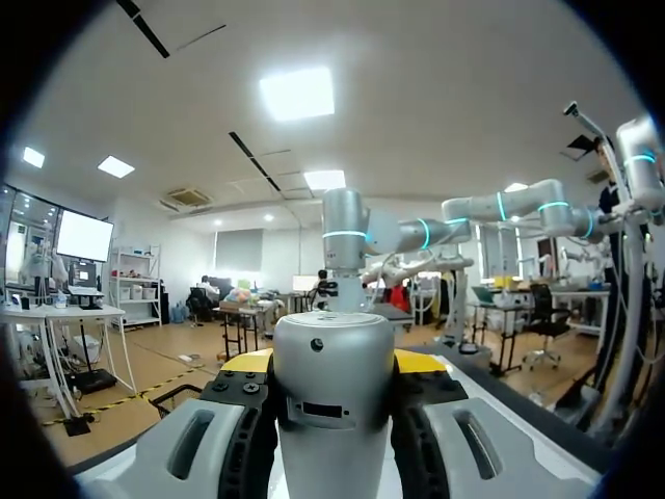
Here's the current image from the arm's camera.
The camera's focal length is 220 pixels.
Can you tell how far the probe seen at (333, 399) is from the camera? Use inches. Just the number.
2.7

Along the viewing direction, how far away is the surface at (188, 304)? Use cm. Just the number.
403.7

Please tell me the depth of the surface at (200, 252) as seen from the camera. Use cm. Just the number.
510.8

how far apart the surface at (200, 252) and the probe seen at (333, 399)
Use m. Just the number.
6.259

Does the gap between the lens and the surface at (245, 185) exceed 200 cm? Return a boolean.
true

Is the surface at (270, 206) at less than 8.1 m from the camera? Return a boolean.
true

